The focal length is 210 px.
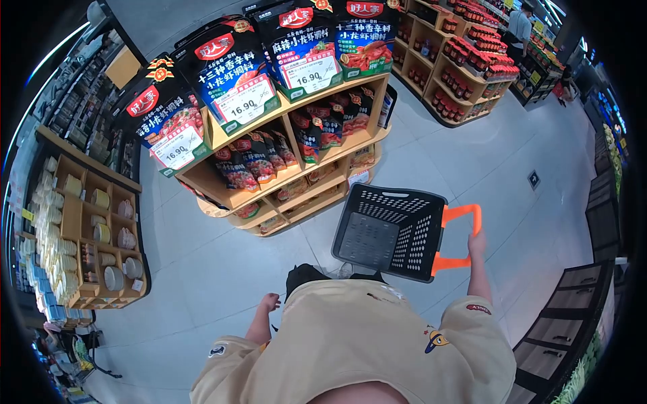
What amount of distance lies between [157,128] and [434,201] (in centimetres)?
109.8

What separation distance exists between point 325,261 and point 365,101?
1078mm

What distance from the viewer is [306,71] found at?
436 millimetres

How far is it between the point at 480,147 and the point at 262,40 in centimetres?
224.4

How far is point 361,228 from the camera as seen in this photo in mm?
1398

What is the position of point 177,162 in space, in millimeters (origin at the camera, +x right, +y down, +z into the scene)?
(-389, -130, 455)

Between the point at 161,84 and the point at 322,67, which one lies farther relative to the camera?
the point at 322,67

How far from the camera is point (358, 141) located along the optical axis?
87.9cm

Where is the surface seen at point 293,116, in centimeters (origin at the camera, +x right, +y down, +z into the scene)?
(-9.1, -31.9, 65.2)

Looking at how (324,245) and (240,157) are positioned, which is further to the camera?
(324,245)

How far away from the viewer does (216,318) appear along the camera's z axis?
143.7 centimetres

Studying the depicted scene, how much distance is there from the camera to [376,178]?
63.07 inches

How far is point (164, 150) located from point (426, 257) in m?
1.043

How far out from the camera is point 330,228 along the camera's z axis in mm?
1480

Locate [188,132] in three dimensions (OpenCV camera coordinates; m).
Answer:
(-0.326, -0.191, 0.409)

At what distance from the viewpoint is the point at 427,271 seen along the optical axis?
2.508ft

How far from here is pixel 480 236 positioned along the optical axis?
1.695ft

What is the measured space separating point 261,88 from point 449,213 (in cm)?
82.2

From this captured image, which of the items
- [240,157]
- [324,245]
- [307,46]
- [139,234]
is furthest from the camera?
[139,234]

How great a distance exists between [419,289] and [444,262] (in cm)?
84.0

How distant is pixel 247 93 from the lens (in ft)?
1.395

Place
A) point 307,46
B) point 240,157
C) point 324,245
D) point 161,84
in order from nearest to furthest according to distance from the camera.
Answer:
point 161,84, point 307,46, point 240,157, point 324,245
